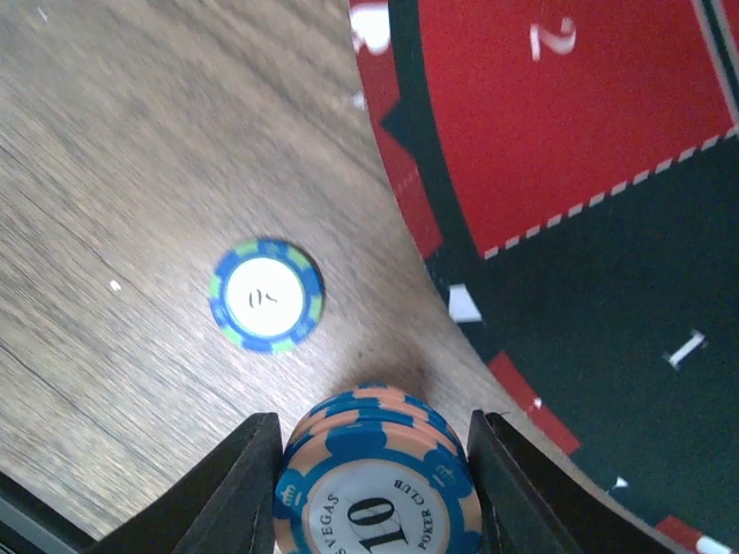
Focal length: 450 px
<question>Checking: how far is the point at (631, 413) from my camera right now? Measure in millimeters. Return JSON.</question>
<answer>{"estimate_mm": 154}</answer>
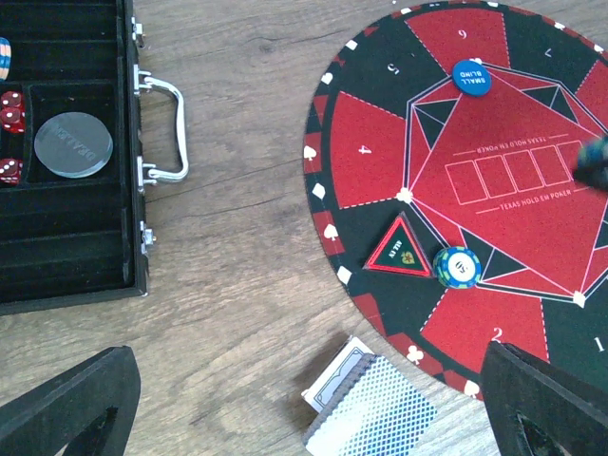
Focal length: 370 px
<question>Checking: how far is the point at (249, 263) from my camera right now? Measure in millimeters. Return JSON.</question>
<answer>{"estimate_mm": 332}</answer>
